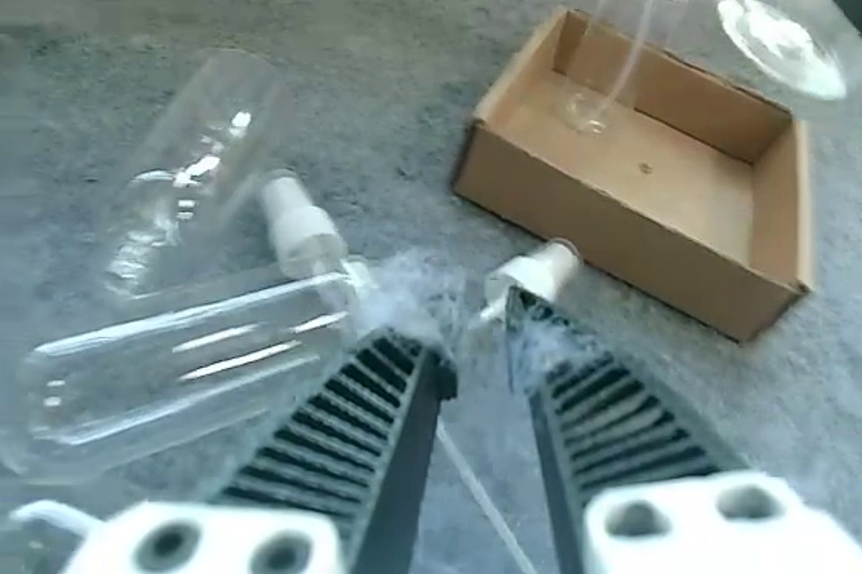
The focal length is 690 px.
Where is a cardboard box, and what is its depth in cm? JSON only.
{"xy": [685, 199], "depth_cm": 37.5}
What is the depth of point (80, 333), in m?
0.22
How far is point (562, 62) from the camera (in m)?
0.43
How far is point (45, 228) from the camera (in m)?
0.24
